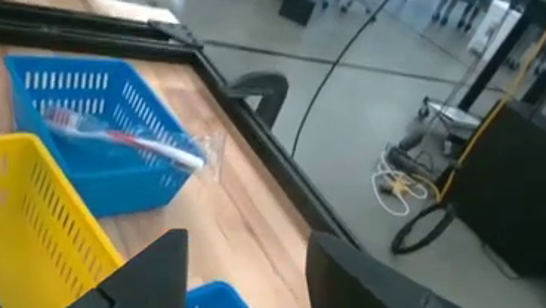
Query: Looking at this photo, is the spot at pixel (238, 105) or the spot at pixel (25, 233) farther from where the picture was taken?
Result: spot at pixel (238, 105)
Query: Quick one: depth of the spot at pixel (246, 274)? (in centimetres) No need to be exact.
Result: 36
Query: what is distance between the spot at pixel (25, 233) and the spot at pixel (533, 194)
(in centimetres) No need to be exact.
Result: 221
Query: Does the camera see the spot at pixel (264, 27) at a greater distance than the spot at pixel (284, 129)? Yes or no?
Result: Yes.
